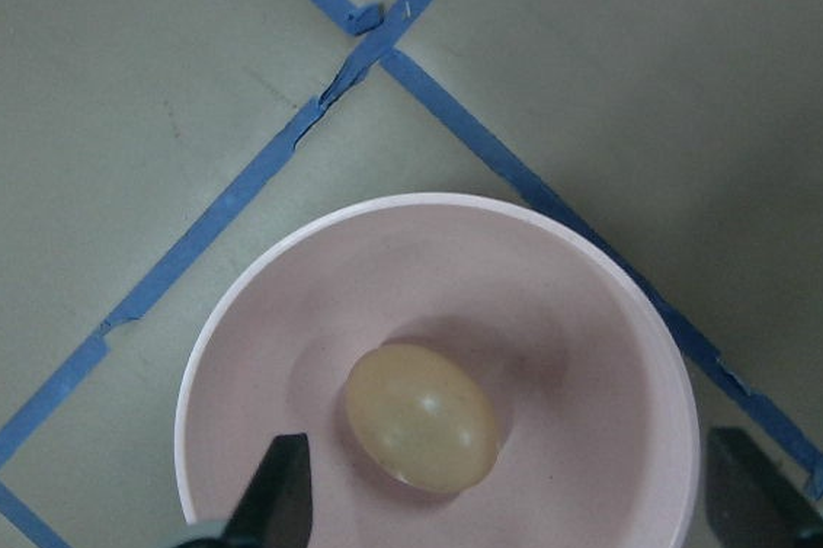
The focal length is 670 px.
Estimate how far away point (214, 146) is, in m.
0.25
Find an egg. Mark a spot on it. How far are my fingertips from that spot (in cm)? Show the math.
Where the fingertips would meet: pixel (503, 451), depth ≈ 16.0 cm
Egg: pixel (420, 417), depth ≈ 21.4 cm
Forward = object depth - fingertip depth = 21.4 - 16.0 = 5.4 cm
Right of the fingertips ≈ -2.2 cm
Down from the fingertips ≈ 0.9 cm
Straight-line distance = √(forward² + right² + down²) = √(5.4² + (-2.2)² + 0.9²) = 5.9 cm
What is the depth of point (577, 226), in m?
0.25
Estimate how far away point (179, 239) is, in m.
0.25
